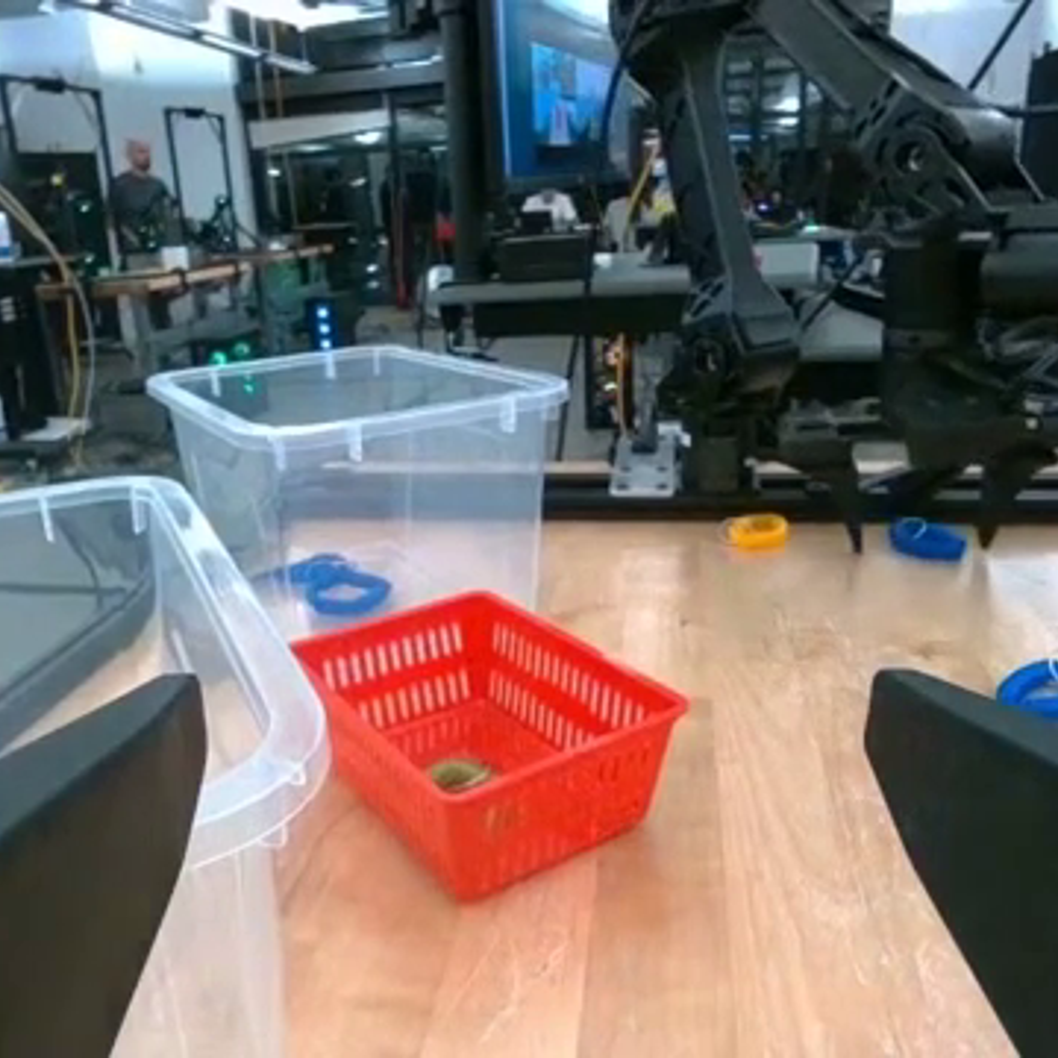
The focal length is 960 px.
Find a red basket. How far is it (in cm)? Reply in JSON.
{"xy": [454, 677], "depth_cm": 46.1}
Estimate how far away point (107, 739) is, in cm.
8.7
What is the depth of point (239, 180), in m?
4.493
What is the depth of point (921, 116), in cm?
52.1
